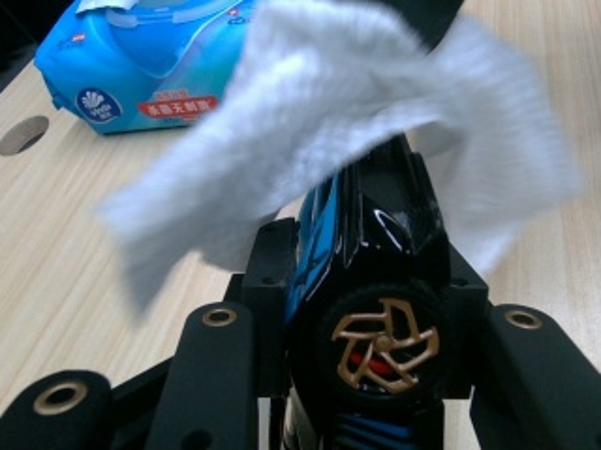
1. Please report the distance between the lens and the surface at (173, 30).
(A) 45 centimetres
(B) 26 centimetres
(C) 14 centimetres
(D) 8 centimetres
B
2. How far from the camera would you say the toy car at (370, 272) is?
(A) 11 centimetres
(B) 7 centimetres
(C) 19 centimetres
(D) 31 centimetres
B
3. For this image, determine the depth of the surface at (85, 194).
(A) 64 centimetres
(B) 14 centimetres
(C) 30 centimetres
(D) 6 centimetres
C
